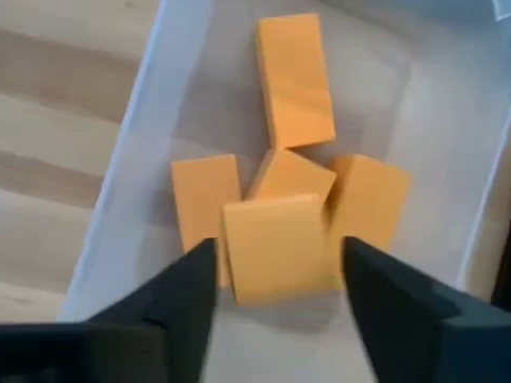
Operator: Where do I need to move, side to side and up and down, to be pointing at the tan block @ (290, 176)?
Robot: right 0.007 m; up 0.010 m
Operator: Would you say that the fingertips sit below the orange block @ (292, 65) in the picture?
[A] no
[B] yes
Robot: B
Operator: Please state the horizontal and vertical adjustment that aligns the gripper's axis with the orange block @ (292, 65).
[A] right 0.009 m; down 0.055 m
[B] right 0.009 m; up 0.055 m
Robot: B
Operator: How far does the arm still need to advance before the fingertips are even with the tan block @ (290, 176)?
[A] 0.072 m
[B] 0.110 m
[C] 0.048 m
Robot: C
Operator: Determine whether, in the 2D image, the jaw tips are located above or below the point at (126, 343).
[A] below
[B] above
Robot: B
